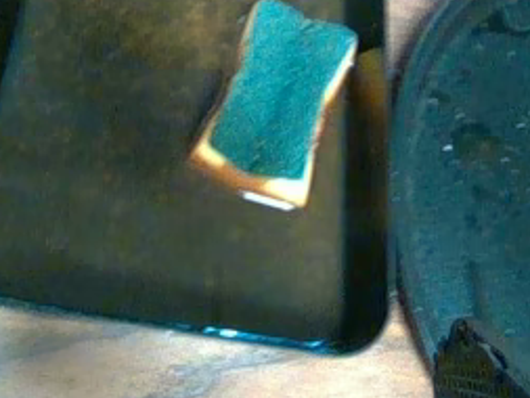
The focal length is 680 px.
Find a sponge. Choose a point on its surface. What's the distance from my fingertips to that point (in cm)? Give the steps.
Where the fingertips would meet: at (168, 353), depth ≈ 9.5 cm
Sponge: at (256, 145), depth ≈ 30.5 cm
Ahead = object depth − fingertip depth = 30.5 − 9.5 = 21.0 cm
Right of the fingertips ≈ 3.7 cm
Down from the fingertips ≈ -1.9 cm
Distance = √(ahead² + right² + down²) = √(21.0² + 3.7² + (-1.9)²) = 21.4 cm
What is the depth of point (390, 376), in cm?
29.7
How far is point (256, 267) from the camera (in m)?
0.306
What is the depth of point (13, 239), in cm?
29.4
